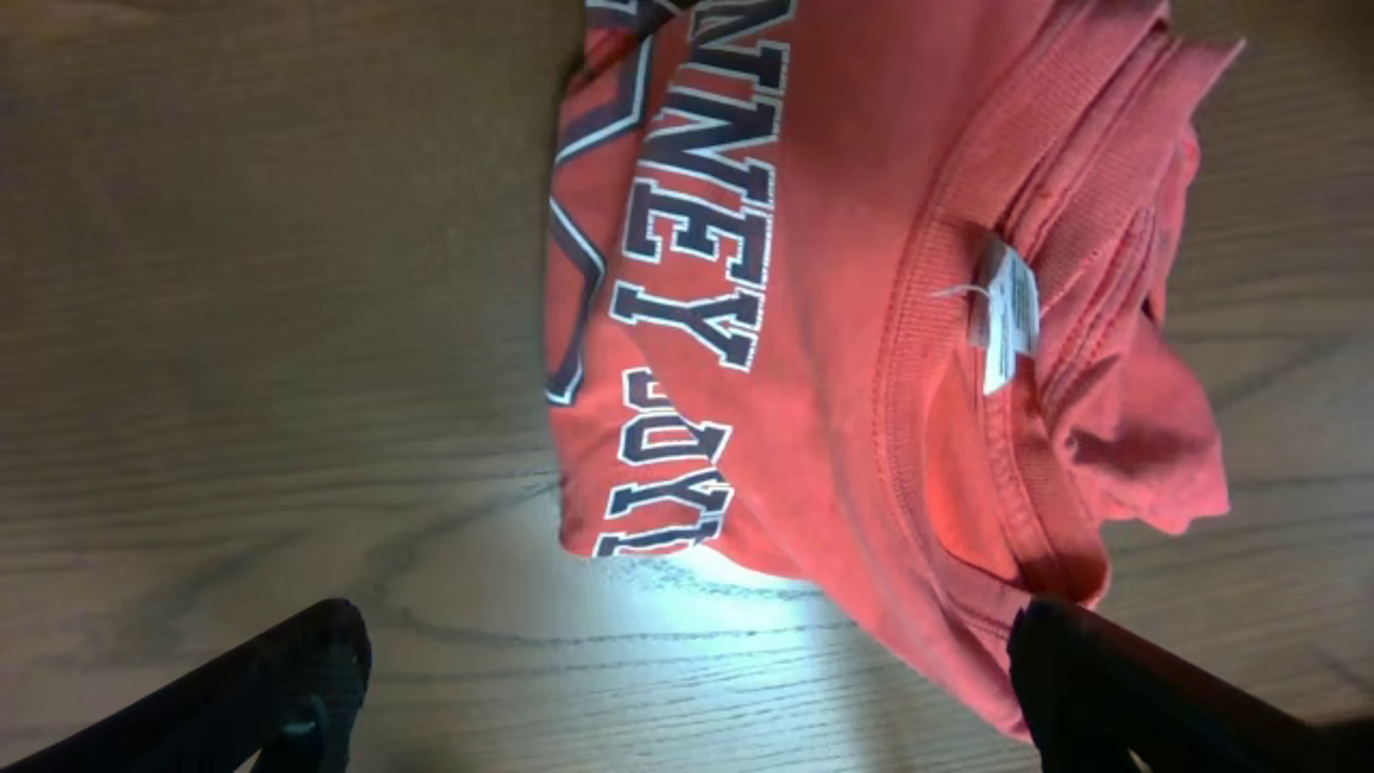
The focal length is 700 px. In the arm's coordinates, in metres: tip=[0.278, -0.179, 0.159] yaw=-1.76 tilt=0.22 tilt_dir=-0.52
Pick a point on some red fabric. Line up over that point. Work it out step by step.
Red fabric: at (894, 129)
Going straight down, the gripper lands at: (659, 393)
Error right in the image ≈ 0.059 m
Error up in the image ≈ 0.076 m
Image right, in the arm's axes = (cos(yaw), sin(yaw)) = (cos(-1.76), sin(-1.76)) = (-0.188, -0.982)
Image up, in the arm's axes = (-sin(yaw), cos(yaw)) = (0.982, -0.188)
Move = error right · image right + error up · image up = 0.059 · (-0.188, -0.982) + 0.076 · (0.982, -0.188) = (0.064, -0.072) m
New position = tip + move = (0.278, -0.179) + (0.064, -0.072) = (0.342, -0.251) m
Length of the move = √(0.064² + (-0.072)²) = 0.096 m
Lined up before the move (within 0.02 m)? 0.096 ≥ 0.02, so no
